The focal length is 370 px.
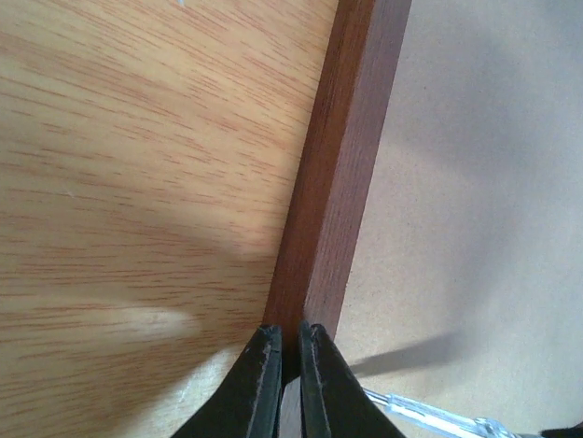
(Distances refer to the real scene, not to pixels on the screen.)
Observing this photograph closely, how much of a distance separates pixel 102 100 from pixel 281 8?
0.054 meters

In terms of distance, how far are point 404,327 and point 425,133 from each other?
7.6 centimetres

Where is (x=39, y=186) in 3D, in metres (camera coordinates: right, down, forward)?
(-0.048, -0.006, 0.069)

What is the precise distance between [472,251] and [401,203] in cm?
6.8

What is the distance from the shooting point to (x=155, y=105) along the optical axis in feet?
0.264

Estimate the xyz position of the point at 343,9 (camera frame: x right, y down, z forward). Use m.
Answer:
(0.016, -0.063, 0.108)

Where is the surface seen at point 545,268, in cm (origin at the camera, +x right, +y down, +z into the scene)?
(17.6, 3.4, 25.2)

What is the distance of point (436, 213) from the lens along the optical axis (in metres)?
0.147

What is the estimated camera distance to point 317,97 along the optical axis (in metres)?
0.108

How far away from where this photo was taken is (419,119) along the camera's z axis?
0.429 feet

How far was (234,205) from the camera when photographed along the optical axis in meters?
0.096

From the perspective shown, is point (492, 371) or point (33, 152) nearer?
point (33, 152)

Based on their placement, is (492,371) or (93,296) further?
(492,371)

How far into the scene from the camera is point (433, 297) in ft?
0.514

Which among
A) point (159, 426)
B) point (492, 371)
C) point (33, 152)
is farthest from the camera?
point (492, 371)

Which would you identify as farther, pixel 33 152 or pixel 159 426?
pixel 159 426

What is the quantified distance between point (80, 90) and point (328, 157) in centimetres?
6.1

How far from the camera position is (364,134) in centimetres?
10.6

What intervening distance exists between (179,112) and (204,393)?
7.2 centimetres

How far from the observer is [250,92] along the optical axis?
0.095m

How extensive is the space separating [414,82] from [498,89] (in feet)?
0.218

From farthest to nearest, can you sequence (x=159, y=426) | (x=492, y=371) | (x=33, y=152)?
(x=492, y=371), (x=159, y=426), (x=33, y=152)

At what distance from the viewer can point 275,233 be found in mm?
105
